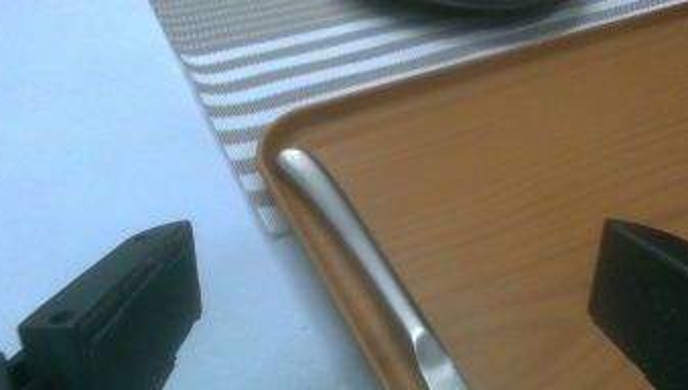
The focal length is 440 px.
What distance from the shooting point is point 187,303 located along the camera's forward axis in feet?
0.298

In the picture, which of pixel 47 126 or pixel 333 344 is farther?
pixel 47 126

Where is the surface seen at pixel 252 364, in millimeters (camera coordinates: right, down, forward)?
(-31, 58, 148)

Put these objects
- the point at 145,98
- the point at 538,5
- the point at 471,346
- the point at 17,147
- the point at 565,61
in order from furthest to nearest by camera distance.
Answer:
the point at 538,5
the point at 565,61
the point at 145,98
the point at 17,147
the point at 471,346

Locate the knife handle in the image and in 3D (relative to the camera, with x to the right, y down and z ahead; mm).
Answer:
(358,250), at (6, 22, 173)

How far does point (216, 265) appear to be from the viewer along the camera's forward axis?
0.568ft

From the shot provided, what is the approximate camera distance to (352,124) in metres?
0.226

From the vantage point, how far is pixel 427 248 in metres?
0.178

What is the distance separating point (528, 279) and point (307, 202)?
0.313 ft

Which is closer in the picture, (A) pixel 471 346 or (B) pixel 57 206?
(A) pixel 471 346

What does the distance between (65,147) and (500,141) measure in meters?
0.212

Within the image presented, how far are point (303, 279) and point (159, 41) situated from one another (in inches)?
7.71

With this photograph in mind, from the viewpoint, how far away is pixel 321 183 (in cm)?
19.4

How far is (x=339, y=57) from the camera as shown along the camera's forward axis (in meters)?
0.276

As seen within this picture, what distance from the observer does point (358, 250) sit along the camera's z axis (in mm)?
173

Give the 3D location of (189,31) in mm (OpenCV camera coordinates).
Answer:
(-100, -106, 291)

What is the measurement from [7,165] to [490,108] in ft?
0.783

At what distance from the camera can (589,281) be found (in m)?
0.170
